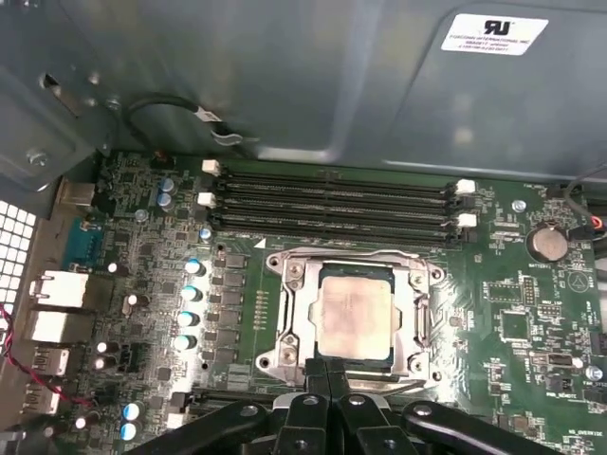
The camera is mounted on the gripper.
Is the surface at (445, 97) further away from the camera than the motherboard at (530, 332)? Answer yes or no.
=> No
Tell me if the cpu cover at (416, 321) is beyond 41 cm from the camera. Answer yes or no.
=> No
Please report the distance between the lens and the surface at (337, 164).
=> Approx. 23.6 cm
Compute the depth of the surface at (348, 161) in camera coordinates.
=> Approx. 23.1 cm
